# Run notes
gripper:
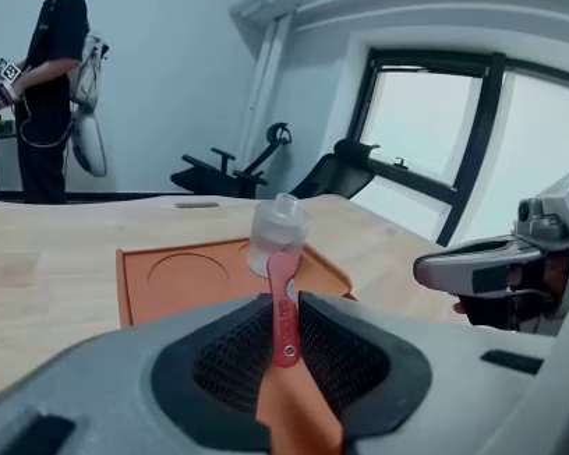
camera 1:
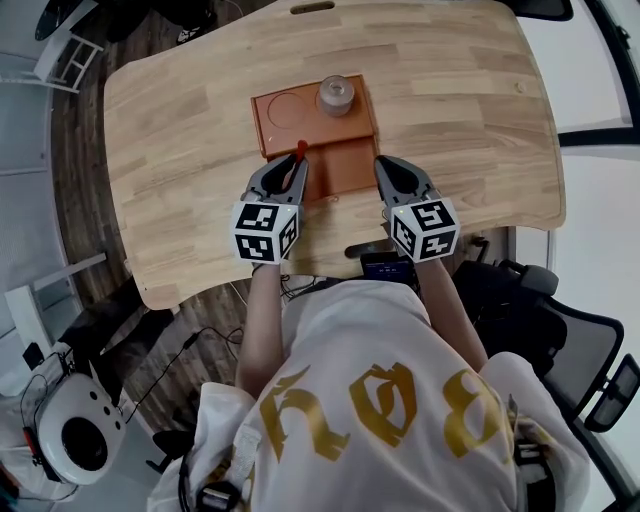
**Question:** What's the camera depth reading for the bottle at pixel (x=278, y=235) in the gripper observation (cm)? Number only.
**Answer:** 21.7

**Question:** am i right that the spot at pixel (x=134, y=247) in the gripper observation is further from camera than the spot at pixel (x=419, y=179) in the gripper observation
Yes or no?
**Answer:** No

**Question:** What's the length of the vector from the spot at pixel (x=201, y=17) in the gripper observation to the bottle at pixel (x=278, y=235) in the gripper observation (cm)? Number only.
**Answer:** 214.0

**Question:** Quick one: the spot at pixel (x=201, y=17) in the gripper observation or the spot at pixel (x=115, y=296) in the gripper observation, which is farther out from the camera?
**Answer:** spot at pixel (x=201, y=17) in the gripper observation

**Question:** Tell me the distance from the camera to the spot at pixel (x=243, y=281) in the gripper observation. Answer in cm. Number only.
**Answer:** 22.6

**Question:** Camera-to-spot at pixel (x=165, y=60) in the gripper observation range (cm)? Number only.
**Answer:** 124.3

